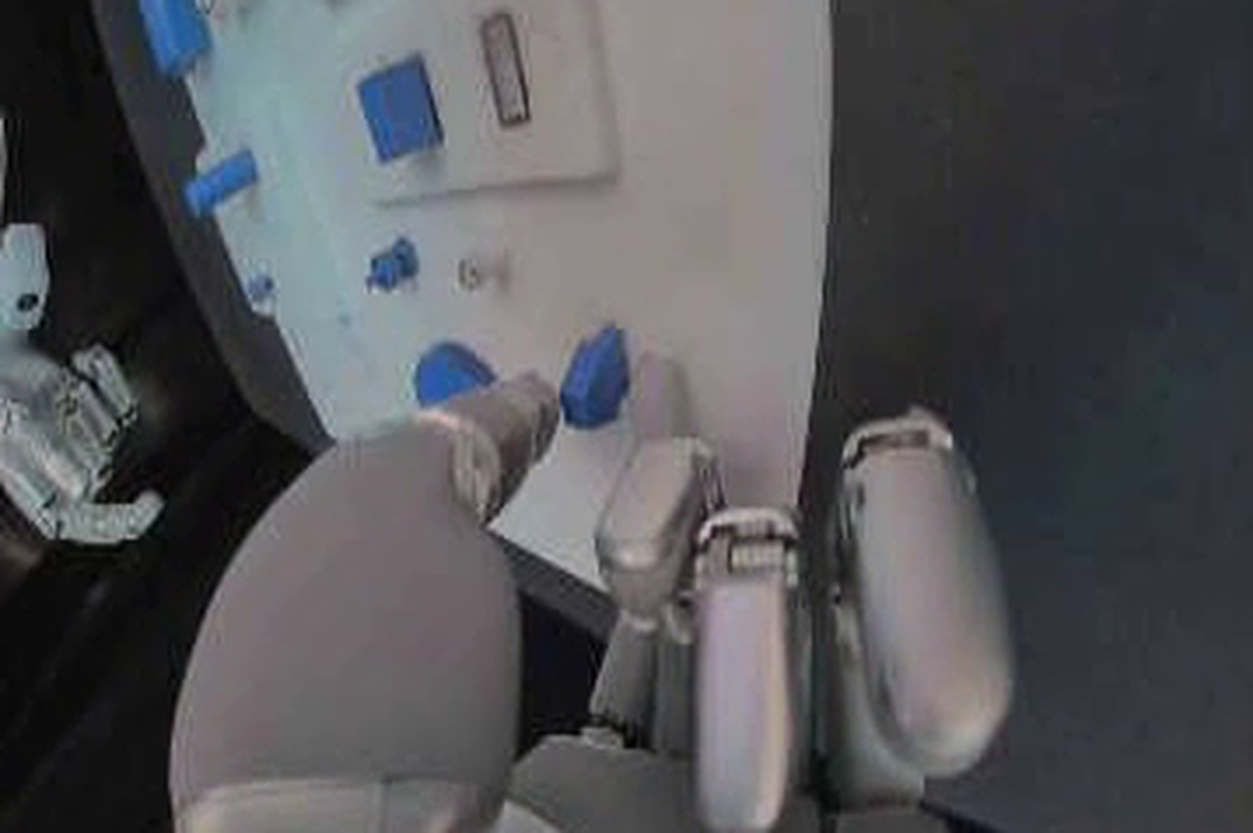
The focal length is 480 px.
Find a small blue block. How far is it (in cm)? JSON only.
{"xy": [400, 110], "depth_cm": 12.2}
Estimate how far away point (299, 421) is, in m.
0.458
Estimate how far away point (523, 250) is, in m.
0.156
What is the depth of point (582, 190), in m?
0.129
